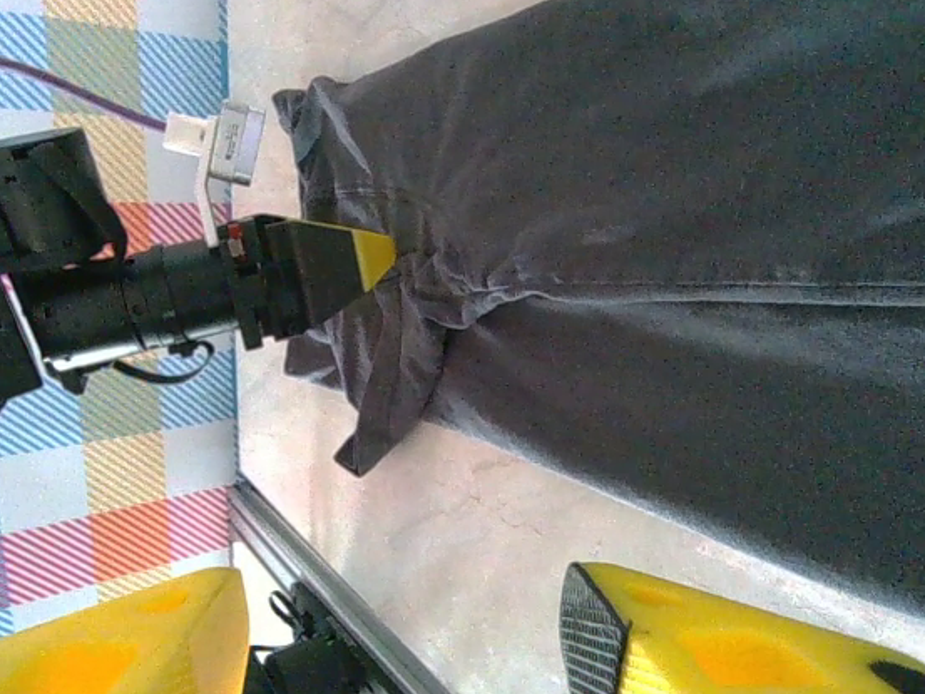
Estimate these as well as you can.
Question: Is the gripper currently left of the small white connector block near (226, 146)?
Answer: No.

Question: I need the gripper to get closer to the small white connector block near (226, 146). In the image, should it go down or up?
Answer: up

Question: Toward which side of the photo does the dark t-shirt near (669, 216) have to be moved to sit in line with the gripper?
Answer: left

